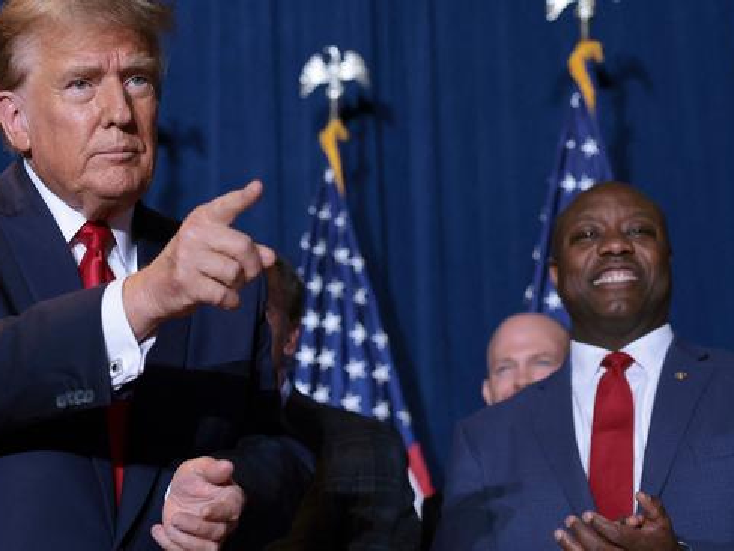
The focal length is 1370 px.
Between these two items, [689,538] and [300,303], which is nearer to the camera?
[689,538]

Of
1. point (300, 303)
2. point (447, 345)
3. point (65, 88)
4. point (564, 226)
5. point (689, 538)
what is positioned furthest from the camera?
point (447, 345)

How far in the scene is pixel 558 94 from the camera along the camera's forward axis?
5.16 metres

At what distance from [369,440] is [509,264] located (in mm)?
1469

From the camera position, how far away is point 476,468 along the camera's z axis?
118 inches

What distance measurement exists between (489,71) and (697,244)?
1.01m

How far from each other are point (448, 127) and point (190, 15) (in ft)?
3.63

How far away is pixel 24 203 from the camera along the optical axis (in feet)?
5.35

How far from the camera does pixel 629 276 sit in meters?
3.23

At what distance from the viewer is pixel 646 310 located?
320 centimetres

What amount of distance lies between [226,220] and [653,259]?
7.05 feet

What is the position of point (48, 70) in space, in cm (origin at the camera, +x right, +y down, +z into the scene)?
(-39, -25, 167)

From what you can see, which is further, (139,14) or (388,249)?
(388,249)

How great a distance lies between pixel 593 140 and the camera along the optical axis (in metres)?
4.77

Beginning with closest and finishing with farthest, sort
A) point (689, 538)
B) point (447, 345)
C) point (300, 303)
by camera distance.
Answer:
point (689, 538) < point (300, 303) < point (447, 345)

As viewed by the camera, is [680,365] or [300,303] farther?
[300,303]

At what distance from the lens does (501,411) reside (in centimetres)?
310

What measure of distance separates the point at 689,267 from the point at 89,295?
12.8 ft

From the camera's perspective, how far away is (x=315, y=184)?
17.1 feet

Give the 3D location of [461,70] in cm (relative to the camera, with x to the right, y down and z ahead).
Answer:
(36, -78, 523)

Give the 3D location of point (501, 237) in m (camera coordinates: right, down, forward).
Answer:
(0.50, -0.14, 5.13)

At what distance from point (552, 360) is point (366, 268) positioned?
4.14ft

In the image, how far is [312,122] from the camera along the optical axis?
524cm
